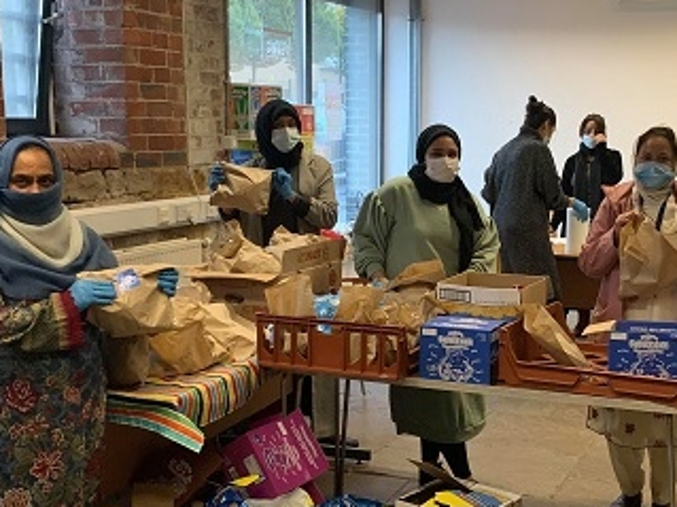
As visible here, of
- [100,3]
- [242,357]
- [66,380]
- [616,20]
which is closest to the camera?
[66,380]

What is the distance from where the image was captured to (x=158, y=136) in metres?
4.75

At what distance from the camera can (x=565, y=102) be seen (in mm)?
7655

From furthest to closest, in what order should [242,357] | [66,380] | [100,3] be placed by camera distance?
[100,3]
[242,357]
[66,380]

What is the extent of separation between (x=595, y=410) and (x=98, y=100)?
104 inches

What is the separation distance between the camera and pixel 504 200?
17.1 feet

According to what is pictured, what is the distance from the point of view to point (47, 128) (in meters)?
4.66

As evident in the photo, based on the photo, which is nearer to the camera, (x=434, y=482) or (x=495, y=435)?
(x=434, y=482)

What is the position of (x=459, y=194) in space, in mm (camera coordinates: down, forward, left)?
(-215, 3615, -441)

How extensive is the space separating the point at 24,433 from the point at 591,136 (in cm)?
505

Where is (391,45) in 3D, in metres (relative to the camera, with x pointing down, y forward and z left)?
(-1.66, 8.11, -0.43)

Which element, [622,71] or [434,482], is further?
[622,71]

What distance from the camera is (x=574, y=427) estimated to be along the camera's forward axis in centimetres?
474

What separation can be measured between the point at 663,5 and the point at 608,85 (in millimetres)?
688

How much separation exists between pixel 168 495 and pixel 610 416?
4.68 feet

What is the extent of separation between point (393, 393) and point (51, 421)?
123 centimetres

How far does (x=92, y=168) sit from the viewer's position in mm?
4317

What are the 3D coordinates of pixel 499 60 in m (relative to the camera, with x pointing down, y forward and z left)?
(-1.51, 7.84, -1.27)

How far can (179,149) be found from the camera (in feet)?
16.0

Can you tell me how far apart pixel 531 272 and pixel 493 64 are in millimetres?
3095

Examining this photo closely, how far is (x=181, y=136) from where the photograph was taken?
490 centimetres

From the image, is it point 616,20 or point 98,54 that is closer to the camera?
point 98,54

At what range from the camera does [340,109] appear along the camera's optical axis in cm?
773
